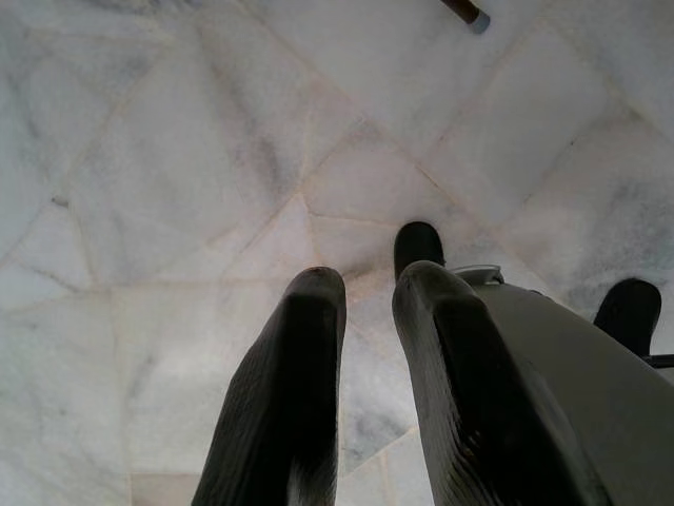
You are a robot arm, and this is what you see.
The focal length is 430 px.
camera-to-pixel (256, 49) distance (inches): 25.9
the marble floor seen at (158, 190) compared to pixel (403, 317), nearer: pixel (403, 317)
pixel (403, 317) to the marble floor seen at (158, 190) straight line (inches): 27.0
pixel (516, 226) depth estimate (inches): 24.5
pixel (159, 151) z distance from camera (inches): 27.2
